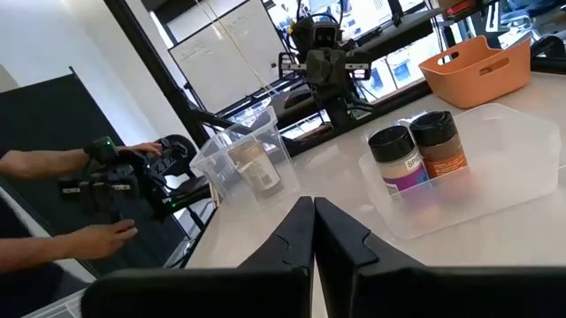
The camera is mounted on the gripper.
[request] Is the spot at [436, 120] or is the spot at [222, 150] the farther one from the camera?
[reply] The spot at [222, 150].
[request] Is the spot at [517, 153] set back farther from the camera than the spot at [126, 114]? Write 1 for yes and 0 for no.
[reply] 0
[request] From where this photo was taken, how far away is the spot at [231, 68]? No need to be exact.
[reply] 3.57 metres.
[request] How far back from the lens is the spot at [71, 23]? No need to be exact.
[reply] 3.14 metres.
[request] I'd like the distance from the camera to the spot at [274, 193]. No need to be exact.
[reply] 0.62 metres.
